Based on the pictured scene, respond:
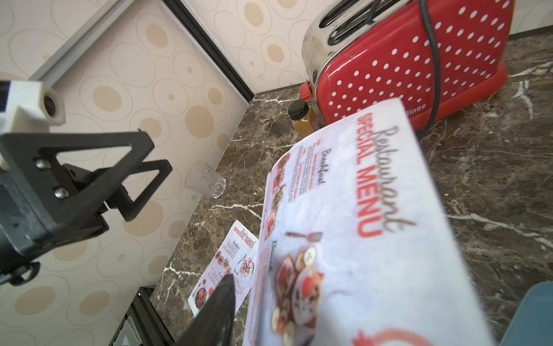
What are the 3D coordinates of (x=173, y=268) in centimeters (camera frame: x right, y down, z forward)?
(-29.2, 25.6, 55.3)

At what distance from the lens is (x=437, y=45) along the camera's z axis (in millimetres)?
229

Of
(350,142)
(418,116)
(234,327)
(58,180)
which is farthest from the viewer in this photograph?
(234,327)

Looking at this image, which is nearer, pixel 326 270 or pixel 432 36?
pixel 326 270

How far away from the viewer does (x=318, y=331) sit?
0.225 feet

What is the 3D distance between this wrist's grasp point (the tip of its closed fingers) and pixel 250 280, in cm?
34.3

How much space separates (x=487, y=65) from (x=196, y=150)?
717 millimetres

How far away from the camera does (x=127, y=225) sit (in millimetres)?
553

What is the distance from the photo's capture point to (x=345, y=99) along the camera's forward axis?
296mm

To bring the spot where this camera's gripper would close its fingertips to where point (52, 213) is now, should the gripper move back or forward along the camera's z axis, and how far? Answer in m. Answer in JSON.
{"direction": "forward", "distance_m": 0.025}

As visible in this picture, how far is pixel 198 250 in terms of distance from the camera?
525 mm

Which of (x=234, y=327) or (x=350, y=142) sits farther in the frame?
(x=234, y=327)

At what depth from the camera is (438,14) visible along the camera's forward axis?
22.2 cm

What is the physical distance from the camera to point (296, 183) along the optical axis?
0.398ft

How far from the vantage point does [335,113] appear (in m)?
0.317

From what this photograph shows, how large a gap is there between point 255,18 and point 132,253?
0.722m

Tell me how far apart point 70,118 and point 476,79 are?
0.794 m

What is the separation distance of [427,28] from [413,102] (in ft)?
0.338

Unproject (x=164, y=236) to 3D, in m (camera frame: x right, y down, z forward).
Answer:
(-0.363, 0.197, 0.631)

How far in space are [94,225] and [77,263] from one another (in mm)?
496

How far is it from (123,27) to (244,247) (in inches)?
24.16

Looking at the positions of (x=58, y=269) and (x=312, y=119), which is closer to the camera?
(x=312, y=119)

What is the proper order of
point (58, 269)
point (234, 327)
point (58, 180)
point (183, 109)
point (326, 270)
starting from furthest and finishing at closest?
1. point (183, 109)
2. point (58, 269)
3. point (234, 327)
4. point (58, 180)
5. point (326, 270)

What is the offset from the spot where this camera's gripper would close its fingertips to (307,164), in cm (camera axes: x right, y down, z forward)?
(2.0, -5.5, 3.0)

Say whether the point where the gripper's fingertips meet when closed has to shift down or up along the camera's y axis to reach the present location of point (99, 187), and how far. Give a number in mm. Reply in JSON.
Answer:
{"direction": "up", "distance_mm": 40}

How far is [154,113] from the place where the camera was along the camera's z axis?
0.580 m

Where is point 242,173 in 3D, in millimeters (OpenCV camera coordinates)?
(-98, 5, 578)
